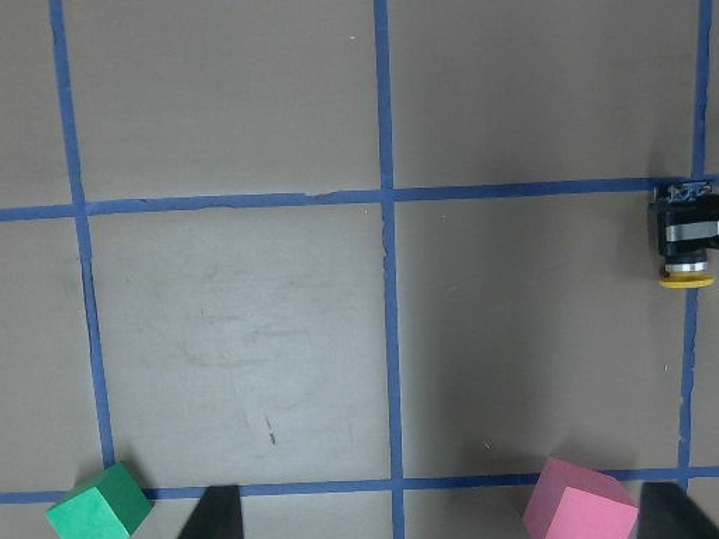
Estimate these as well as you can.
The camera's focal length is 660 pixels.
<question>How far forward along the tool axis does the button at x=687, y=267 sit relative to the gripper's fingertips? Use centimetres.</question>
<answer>34.5 centimetres</answer>
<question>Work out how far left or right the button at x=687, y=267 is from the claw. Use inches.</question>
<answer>7.8 inches right</answer>
